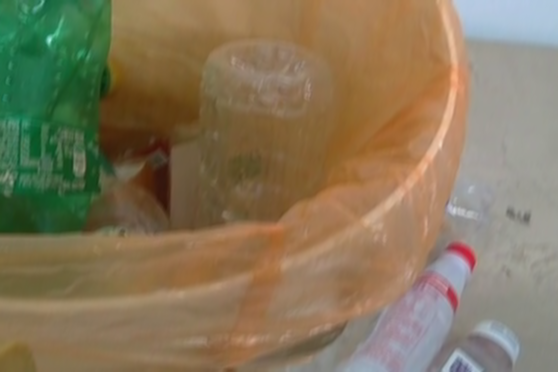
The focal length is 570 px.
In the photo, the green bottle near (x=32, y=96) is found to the left of the gripper.
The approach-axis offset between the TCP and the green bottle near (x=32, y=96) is 150 millimeters.
